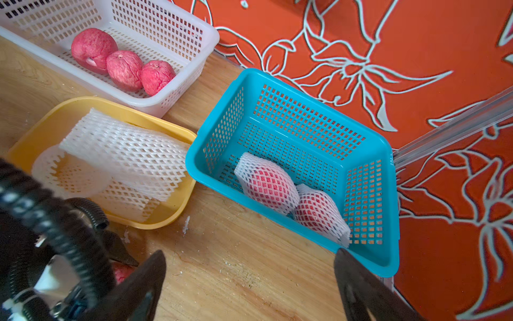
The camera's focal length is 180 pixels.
1. Which sideways move, left or right, gets the gripper away from the blue basket at (x=264, y=119)? Answer in JSON.
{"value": "left"}
2. would the yellow plastic tray at (x=49, y=132) travel farther from the camera or closer to it on its way to the blue basket at (x=264, y=119)? Answer in JSON.
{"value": "farther"}
3. If the goal is clearance from the yellow plastic tray at (x=49, y=132), is the correct sideways move for the gripper right or left? Answer in JSON.
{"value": "right"}
